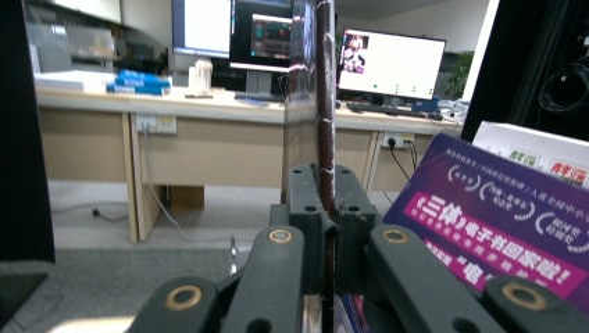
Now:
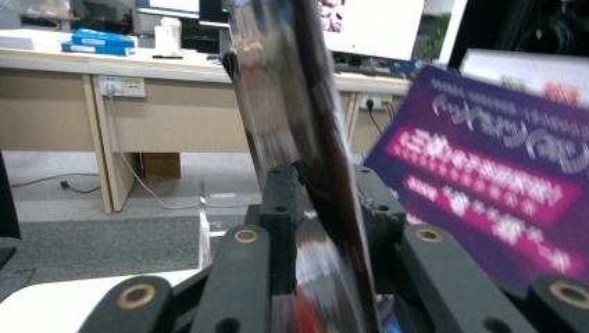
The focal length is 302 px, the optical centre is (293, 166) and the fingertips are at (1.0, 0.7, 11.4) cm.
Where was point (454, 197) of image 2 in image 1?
[468, 265]
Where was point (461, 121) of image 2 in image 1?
[474, 192]
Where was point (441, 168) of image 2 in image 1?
[454, 234]
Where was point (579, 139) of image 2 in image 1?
[584, 223]
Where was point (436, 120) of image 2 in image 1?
[450, 186]
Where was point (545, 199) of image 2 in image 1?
[553, 276]
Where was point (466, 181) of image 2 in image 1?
[478, 249]
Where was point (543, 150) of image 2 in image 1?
[551, 229]
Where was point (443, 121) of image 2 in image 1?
[456, 188]
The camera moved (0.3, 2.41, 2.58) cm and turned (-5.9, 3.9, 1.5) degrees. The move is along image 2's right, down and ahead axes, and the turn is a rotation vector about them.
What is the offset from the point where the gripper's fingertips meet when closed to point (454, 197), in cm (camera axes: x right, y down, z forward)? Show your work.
Match in image 1: (468, 265)
Lens distortion: small
Without the rotation = (468, 265) rotated by (5.9, -3.9, -1.5) degrees = (439, 225)
Parallax in y = 225 - 197 = 28 px
Pixels from centre = 225 - 166 = 59 px
Depth = (focal length × move down - pixels from centre × move ahead) / parallax = (302 × 2.41 - 59 × 2.58) / 28 = (727.82 - 152.22) / 28 = 575.6 / 28 = 20.6 cm
Right of the camera = (x - centre x) × depth / focal length = (454 - 293) × 20.6 / 302 = 11.0 cm
Down from the camera = (y - centre y) × depth / focal length = (197 - 166) × 20.6 / 302 = 2.1 cm
Offset = (right, down, depth) - fingertips = (11.0, 2.1, 20.6) - (1.0, 0.7, 11.4) = (10.0, 1.4, 9.2) cm
Between the fingers? no
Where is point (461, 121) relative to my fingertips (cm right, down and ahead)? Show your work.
Match in image 1: (474, 192)
Lens distortion: small
Without the rotation = (474, 192) rotated by (5.9, -3.9, -1.5) degrees = (447, 156)
Parallax in y = 156 - 121 = 35 px
Pixels from centre = 156 - 166 = -10 px
Depth = (focal length × move down - pixels from centre × move ahead) / parallax = (302 × 2.41 - (-10) × 2.58) / 35 = (727.82 - (-25.8)) / 35 = 753.62 / 35 = 21.5 cm
Right of the camera = (x - centre x) × depth / focal length = (461 - 293) × 21.5 / 302 = 12.0 cm
Down from the camera = (y - centre y) × depth / focal length = (121 - 166) × 21.5 / 302 = -3.2 cm
Offset = (right, down, depth) - fingertips = (12.0, -3.2, 21.5) - (1.0, 0.7, 11.4) = (11.0, -3.9, 10.1) cm
Between the fingers? no
